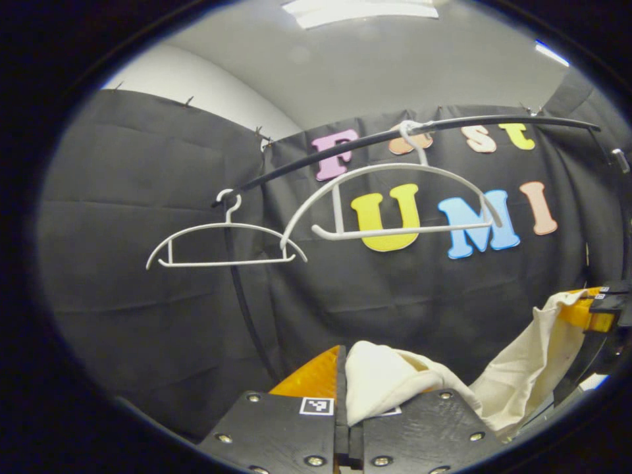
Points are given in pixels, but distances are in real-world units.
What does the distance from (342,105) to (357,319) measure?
8.712ft

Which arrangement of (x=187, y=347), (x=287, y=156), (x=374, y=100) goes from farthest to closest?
(x=374, y=100) → (x=287, y=156) → (x=187, y=347)

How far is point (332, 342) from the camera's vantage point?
0.822m

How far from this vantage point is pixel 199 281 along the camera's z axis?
2.427 ft

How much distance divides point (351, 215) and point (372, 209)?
10.7 centimetres

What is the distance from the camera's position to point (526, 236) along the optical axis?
0.540 meters

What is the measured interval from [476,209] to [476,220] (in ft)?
0.201

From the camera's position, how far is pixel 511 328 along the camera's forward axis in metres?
0.490

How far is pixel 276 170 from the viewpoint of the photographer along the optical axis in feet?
1.300

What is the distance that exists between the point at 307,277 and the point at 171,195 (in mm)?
737

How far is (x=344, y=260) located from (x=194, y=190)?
773mm

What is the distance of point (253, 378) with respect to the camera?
729mm

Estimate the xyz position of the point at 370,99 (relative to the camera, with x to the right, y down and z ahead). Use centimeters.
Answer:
(59.3, -194.0, 201.2)

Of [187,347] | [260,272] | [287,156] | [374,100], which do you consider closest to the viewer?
[187,347]

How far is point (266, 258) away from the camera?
3.476 ft

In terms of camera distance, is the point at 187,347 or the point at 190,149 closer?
the point at 187,347

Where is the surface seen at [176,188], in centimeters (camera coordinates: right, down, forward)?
(-61.2, -23.3, 73.7)

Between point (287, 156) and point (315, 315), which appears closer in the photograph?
point (315, 315)

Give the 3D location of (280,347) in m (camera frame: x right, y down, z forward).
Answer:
(-0.198, 0.626, 0.913)

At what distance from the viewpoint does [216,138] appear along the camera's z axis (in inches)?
39.28

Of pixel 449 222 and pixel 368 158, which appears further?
pixel 368 158

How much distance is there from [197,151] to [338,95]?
200.4cm

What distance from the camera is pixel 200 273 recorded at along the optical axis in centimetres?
75.8
